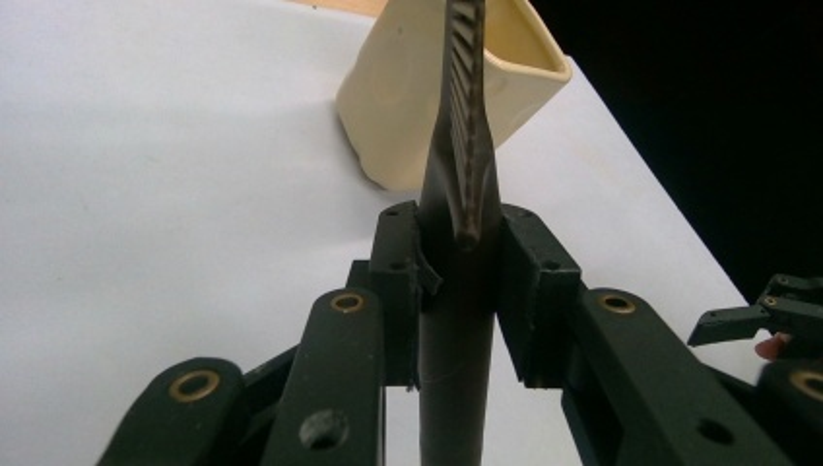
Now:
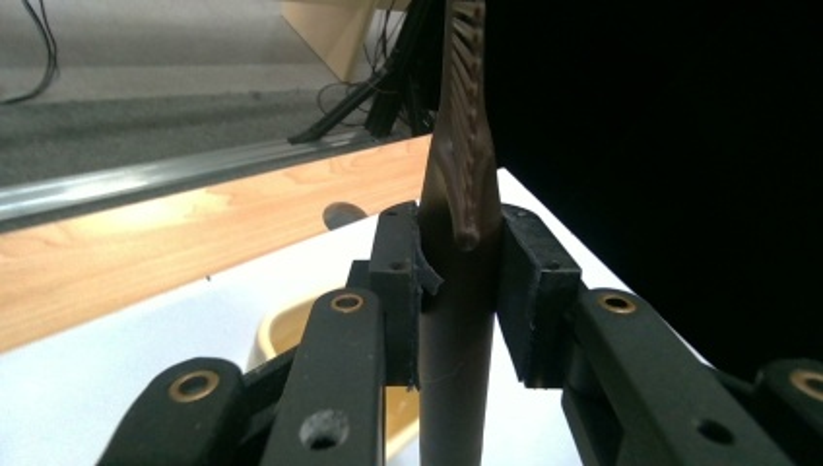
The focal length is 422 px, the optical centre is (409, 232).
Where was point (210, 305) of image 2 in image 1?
[315, 27]
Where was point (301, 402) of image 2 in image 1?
on the gripper
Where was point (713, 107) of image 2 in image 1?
[767, 85]
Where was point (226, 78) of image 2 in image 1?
out of view
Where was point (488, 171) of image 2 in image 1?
on the gripper
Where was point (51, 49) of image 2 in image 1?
out of view
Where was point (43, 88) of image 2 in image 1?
out of view
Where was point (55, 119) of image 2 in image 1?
out of view
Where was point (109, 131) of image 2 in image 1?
out of view
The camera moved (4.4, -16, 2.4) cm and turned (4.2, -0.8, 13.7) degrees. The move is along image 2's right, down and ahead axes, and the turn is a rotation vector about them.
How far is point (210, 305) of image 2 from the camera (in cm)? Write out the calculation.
Match in image 1: (315, 27)
Lens distortion: small
Corrected for the turn = (315, 27) rotated by (-4.2, 0.8, -13.7) degrees = (283, 90)
Parallax in y = 90 - 305 = -215 px
Pixels from centre = 90 - 232 = -142 px
Depth = (focal length * move down - pixels from centre * move ahead) / parallax = (422 * (-16) - (-142) * 2.4) / (-215) = (-6752 - (-340.8)) / (-215) = -6411.2 / (-215) = 29.8 cm
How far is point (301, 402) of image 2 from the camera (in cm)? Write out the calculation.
Match in image 1: it moves with the camera, so can't triangulate
Depth by eye ~ 5.2 cm
